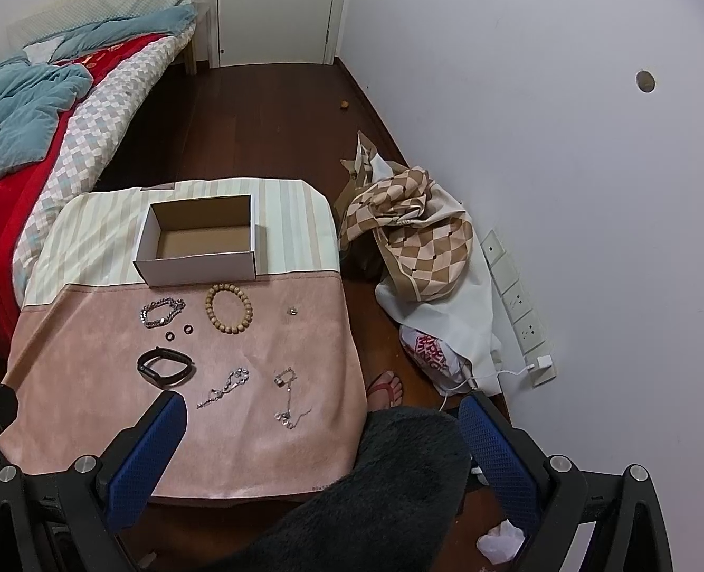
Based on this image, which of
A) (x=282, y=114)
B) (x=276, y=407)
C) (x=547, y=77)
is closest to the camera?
(x=276, y=407)

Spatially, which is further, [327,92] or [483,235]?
[327,92]

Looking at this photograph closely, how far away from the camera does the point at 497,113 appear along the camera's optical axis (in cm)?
74.4

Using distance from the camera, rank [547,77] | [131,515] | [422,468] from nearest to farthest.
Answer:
[131,515] < [422,468] < [547,77]

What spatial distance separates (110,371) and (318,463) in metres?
0.32

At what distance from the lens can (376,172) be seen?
40.75 inches

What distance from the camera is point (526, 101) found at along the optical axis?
63.2cm

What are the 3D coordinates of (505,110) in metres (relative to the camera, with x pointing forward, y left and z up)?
(0.713, -0.420, 0.472)

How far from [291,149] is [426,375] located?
1.11 metres

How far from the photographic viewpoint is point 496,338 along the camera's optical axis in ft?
2.67

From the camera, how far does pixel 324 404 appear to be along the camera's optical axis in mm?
402

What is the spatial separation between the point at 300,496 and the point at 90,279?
0.46 m

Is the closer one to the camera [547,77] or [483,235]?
[547,77]

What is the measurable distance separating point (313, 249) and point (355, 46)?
1858 mm

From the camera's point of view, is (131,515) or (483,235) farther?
(483,235)

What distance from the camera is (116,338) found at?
0.38 metres

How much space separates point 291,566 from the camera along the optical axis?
23.1cm

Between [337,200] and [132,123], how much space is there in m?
1.33

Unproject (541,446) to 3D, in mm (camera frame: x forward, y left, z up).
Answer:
(674, -507, -407)

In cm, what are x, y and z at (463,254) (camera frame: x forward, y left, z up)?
(82.6, -29.4, 8.5)

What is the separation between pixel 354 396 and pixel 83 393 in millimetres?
398

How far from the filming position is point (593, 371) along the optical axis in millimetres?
543

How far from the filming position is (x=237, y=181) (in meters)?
0.58
